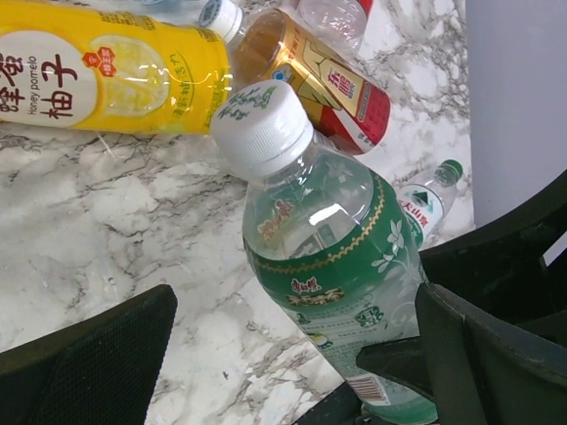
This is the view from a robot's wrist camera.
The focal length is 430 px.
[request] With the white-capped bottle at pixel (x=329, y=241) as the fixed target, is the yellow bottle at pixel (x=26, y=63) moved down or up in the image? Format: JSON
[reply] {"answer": "down"}
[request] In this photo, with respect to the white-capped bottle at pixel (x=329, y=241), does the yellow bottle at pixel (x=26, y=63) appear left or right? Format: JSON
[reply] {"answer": "left"}
